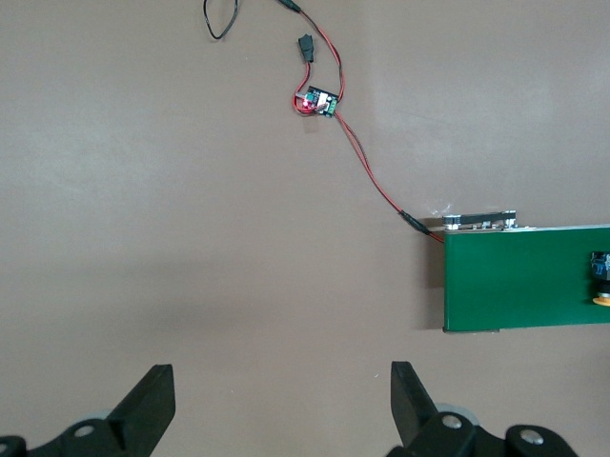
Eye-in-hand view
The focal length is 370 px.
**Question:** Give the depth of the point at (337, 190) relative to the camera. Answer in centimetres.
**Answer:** About 59.7 cm.

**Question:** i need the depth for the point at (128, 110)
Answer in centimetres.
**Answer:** About 57.9 cm.

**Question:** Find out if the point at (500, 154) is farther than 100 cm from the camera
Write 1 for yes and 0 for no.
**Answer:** 0

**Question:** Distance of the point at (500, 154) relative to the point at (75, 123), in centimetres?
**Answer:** About 68.0 cm.

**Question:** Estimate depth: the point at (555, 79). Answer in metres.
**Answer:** About 0.576 m.

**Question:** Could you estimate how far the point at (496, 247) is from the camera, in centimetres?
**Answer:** About 53.8 cm.

